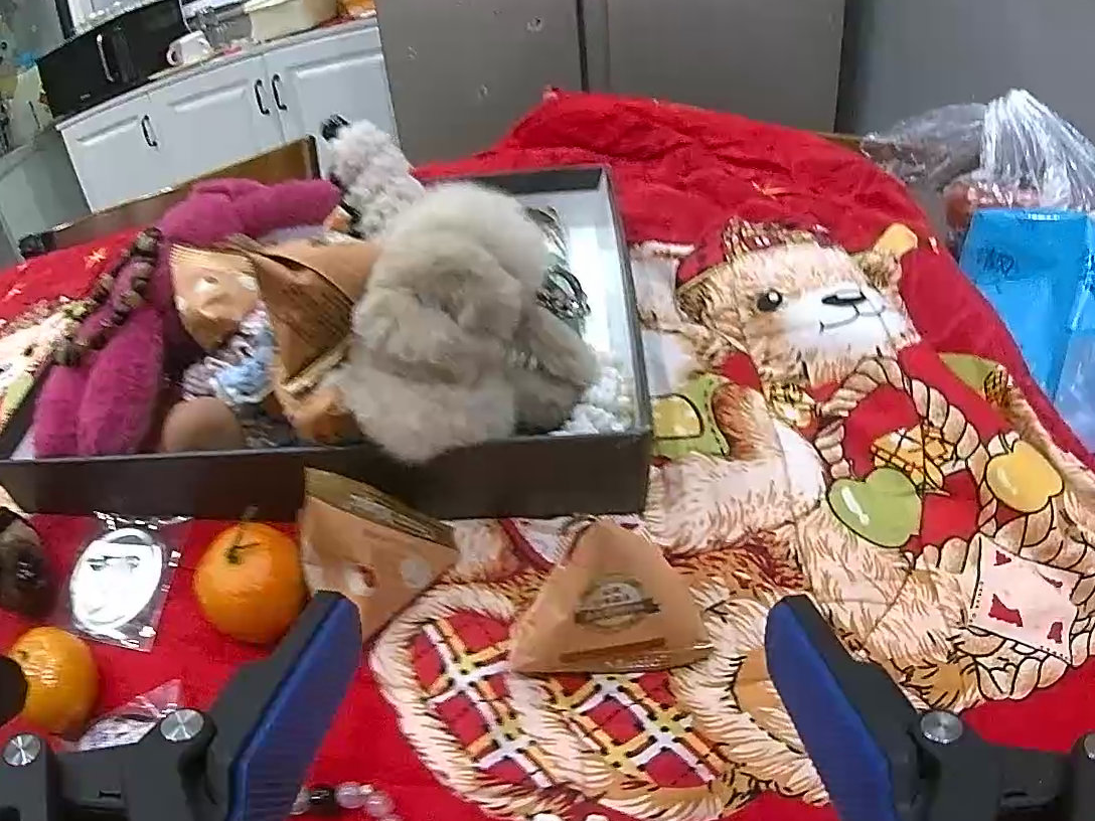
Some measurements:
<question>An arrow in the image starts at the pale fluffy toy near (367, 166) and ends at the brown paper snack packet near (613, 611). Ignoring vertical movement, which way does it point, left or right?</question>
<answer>Right.</answer>
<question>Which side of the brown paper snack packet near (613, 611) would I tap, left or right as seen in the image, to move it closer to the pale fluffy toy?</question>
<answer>Right.</answer>
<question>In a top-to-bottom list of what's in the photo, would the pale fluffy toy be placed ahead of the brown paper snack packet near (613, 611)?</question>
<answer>Yes.</answer>
